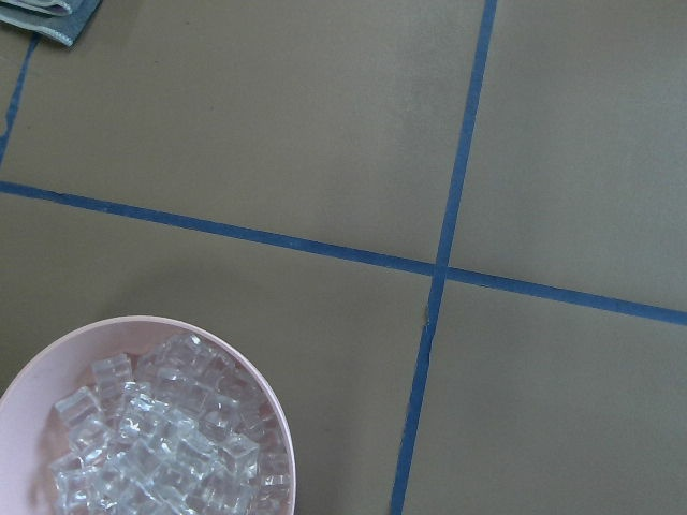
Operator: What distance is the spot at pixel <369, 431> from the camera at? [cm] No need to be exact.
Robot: Looks like 39 cm.
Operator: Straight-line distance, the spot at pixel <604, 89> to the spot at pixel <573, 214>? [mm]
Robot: Somewhere around 111 mm.
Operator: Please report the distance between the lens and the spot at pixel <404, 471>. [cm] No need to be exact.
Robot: 38 cm.
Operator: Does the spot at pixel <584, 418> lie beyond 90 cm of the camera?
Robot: no
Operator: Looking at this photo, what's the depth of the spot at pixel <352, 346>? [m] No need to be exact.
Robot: Looks like 0.40 m.
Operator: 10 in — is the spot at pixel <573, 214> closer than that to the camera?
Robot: no
